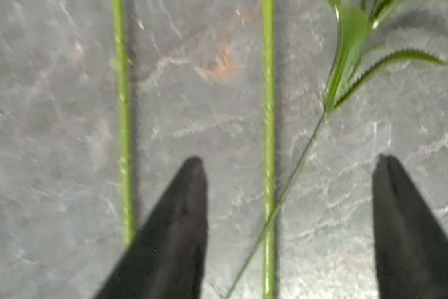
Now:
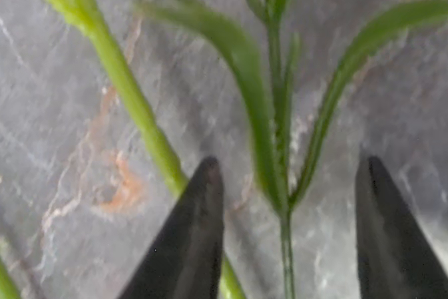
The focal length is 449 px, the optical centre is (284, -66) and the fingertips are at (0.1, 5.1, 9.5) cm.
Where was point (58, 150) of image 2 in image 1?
[191, 29]
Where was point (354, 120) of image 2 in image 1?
[366, 90]
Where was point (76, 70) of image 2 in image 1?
out of view
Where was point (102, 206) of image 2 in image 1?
[203, 69]
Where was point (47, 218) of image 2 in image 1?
[163, 61]
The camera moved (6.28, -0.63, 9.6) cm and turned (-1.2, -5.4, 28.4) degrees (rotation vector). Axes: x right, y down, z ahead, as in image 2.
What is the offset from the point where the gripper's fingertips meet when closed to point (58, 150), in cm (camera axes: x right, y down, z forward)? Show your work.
Same point in image 1: (191, 29)
Lens distortion: small
With the camera's turn undone = (191, 29) rotated by (1.2, 5.4, -28.4) degrees = (286, 41)
Parallax in x = 286 − 58 = 228 px
Pixels from centre = 286 − 284 = 2 px
Depth = (focal length × move right − pixels from centre × move ahead) ÷ parallax = (449 × 6.28 − 2 × 9.6) ÷ 228 = (2819.72 − 19.2) ÷ 228 = 2800.52 ÷ 228 = 12.3 cm
Right of the camera ≈ -6.2 cm
Down from the camera ≈ 5.6 cm
Offset = (right, down, depth) − fingertips = (-6.2, 5.6, 12.3) − (0.1, 5.1, 9.5) = (-6.3, 0.5, 2.8) cm
Between the fingers? no
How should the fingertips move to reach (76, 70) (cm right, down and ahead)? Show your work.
Same point in image 1: out of view, so can't triangulate
Estimated depth ≈ 12.0 cm
Right of the camera ≈ -5.6 cm
Down from the camera ≈ 3.4 cm
Offset = (right, down, depth) − fingertips = (-5.6, 3.4, 12.0) − (0.1, 5.1, 9.5) = (-5.7, -1.7, 2.5) cm
Between the fingers? no
